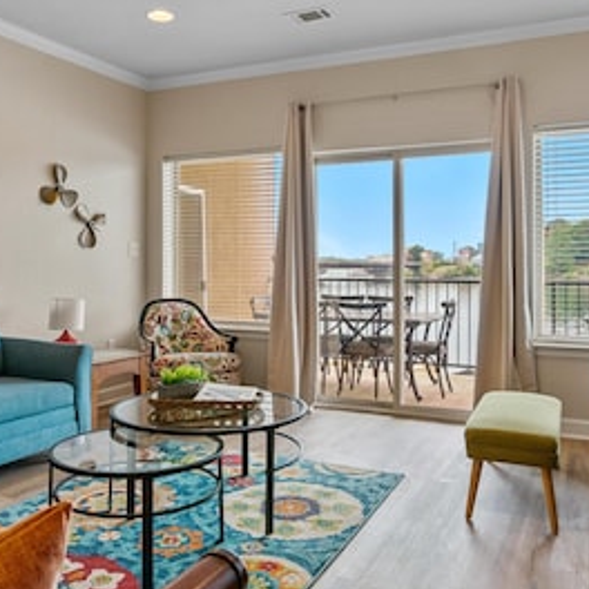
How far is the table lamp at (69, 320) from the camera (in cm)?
423.4
